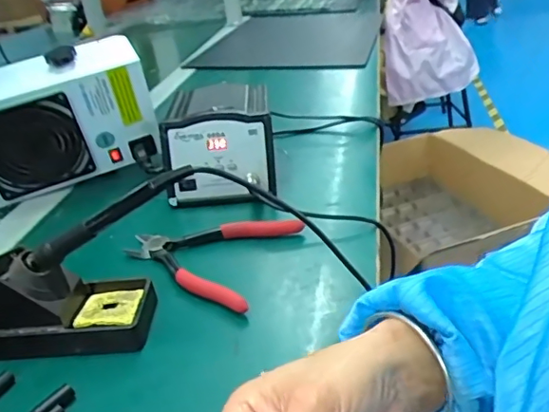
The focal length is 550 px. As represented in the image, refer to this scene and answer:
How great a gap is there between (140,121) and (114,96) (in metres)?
0.050

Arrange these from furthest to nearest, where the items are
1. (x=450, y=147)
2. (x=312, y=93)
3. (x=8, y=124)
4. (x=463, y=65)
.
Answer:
(x=463, y=65)
(x=450, y=147)
(x=312, y=93)
(x=8, y=124)

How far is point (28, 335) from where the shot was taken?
0.446 metres

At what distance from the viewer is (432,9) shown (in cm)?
239.2

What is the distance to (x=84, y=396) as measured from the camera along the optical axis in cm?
41.3

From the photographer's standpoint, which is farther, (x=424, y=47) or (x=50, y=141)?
(x=424, y=47)

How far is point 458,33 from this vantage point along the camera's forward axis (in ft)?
7.987

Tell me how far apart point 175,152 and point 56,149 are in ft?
0.515

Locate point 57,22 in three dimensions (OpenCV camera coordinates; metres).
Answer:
(-0.812, -0.688, 2.043)

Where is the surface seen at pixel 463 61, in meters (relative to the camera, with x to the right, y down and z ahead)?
(0.856, -0.658, 2.479)

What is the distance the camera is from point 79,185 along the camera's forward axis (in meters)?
0.743

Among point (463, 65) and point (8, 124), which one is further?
point (463, 65)

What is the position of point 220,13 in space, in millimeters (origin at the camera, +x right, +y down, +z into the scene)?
(-209, -749, 2126)

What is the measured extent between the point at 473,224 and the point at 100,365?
176.0 cm

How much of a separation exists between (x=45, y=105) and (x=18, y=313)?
0.997 feet

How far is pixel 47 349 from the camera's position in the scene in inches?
17.67

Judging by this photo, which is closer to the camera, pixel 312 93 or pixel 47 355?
pixel 47 355

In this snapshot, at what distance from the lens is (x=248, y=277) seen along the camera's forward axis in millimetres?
525

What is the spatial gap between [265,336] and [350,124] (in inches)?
19.16

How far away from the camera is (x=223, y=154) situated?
0.645 m

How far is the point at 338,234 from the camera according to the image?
22.51 inches

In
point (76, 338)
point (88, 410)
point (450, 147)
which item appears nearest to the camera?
point (88, 410)

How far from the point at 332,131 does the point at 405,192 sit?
1.370 meters
